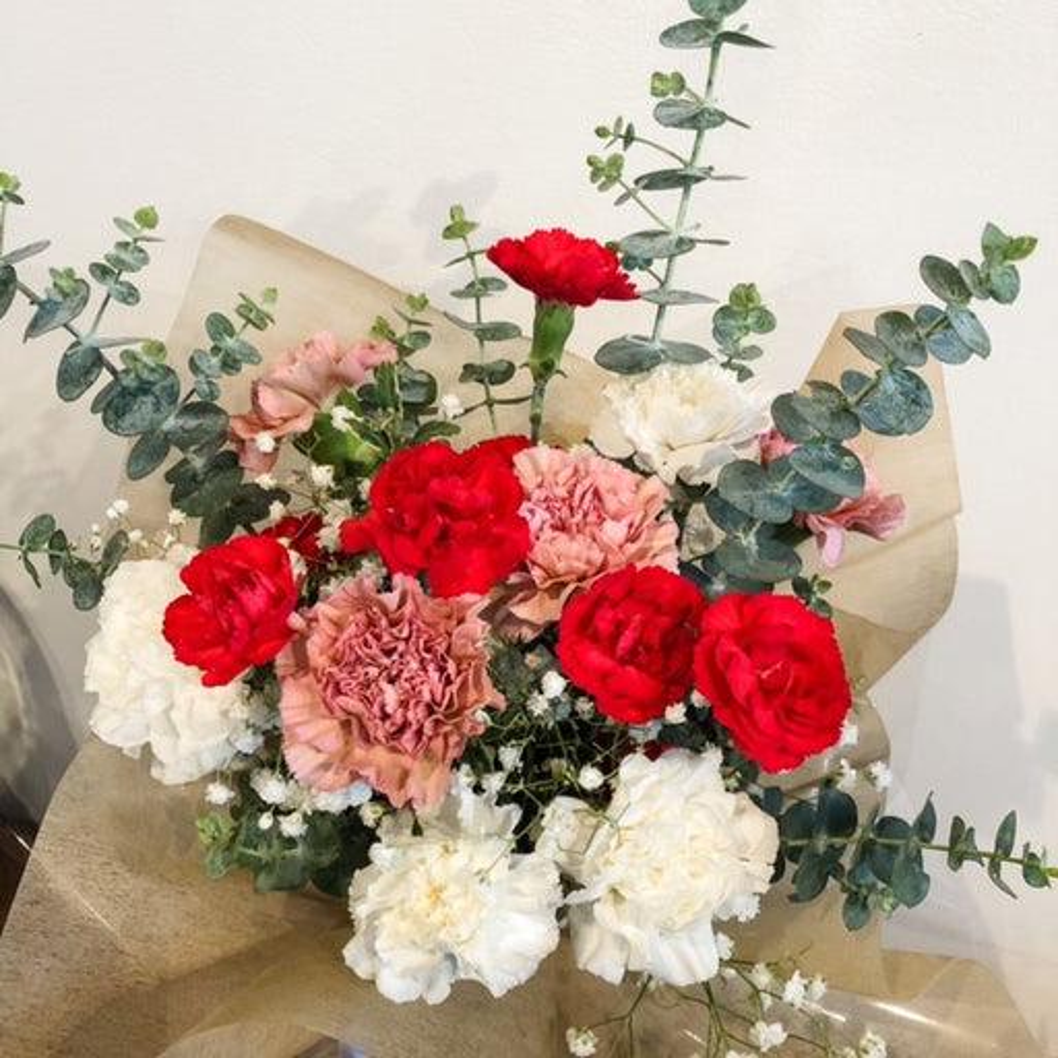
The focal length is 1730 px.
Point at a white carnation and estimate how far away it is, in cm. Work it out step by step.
Location: (660, 866)
Edge pixels: (594, 972), (720, 759)
Span in pixels = √((720 - 594)² + (972 - 759)²) = 247 px
Real span ≈ 7.7 cm
Depth = focal length · real span / span in pixels = 1730 · 7.7 / 247 = 53.9 cm
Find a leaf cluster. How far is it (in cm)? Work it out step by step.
Location: (850, 414)
Edge pixels: (709, 587), (1011, 240)
Span in pixels = √((1011 - 709)² + (587 - 240)²) = 460 px
Real span ≈ 14.6 cm
Depth = focal length · real span / span in pixels = 1730 · 14.6 / 460 = 54.9 cm
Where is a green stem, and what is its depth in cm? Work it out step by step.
Location: (685, 199)
Edge pixels: (654, 341), (718, 48)
Span in pixels = √((718 - 654)² + (341 - 48)²) = 300 px
Real span ≈ 10.8 cm
Depth = focal length · real span / span in pixels = 1730 · 10.8 / 300 = 62.3 cm
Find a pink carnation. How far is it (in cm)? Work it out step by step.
Location: (385, 689)
Edge pixels: (315, 788), (459, 596)
Span in pixels = √((459 - 315)² + (788 - 596)²) = 240 px
Real span ≈ 7.4 cm
Depth = focal length · real span / span in pixels = 1730 · 7.4 / 240 = 53.3 cm
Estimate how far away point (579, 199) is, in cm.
78.8
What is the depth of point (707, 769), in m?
0.547
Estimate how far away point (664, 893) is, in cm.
52.9
